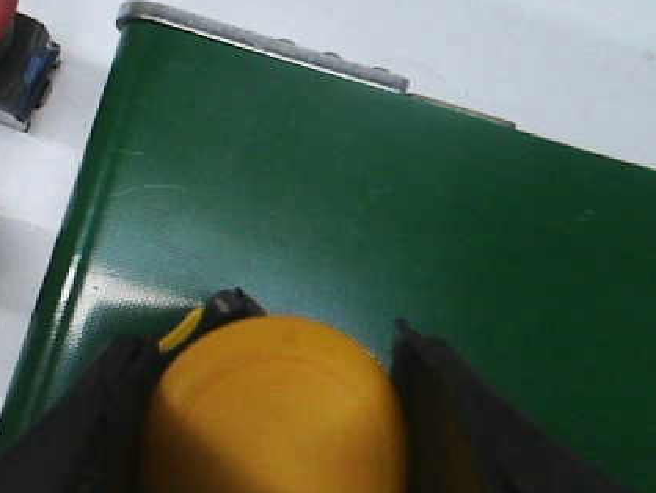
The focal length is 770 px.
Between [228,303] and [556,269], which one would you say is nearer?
[228,303]

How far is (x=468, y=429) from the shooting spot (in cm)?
9.2

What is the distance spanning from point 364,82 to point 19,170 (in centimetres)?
12.5

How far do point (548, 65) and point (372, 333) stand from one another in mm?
154

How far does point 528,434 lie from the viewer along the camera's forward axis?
0.298 ft

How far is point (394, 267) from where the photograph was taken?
206 mm

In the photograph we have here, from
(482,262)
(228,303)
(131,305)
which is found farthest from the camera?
(482,262)

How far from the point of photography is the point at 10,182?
9.98 inches

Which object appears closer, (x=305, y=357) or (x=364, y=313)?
(x=305, y=357)

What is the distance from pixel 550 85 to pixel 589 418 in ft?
0.460

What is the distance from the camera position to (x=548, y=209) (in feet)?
0.713

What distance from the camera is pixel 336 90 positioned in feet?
0.685

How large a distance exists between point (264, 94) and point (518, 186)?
0.074 meters

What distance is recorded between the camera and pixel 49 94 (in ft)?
0.851

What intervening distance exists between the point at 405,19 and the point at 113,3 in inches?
4.29

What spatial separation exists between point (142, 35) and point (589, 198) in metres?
0.130

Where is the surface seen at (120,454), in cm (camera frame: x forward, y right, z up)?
(9.5, -2.6, -2.6)

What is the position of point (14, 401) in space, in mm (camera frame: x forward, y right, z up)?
(184, -76, -37)

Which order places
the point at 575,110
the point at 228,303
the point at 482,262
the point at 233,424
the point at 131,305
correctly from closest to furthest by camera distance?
the point at 233,424, the point at 228,303, the point at 131,305, the point at 482,262, the point at 575,110

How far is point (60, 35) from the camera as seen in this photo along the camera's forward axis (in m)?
0.263

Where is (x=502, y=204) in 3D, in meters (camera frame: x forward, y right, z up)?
(0.215, 0.048, 0.011)

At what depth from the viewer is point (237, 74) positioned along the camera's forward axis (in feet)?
0.667

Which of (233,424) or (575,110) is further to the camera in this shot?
(575,110)
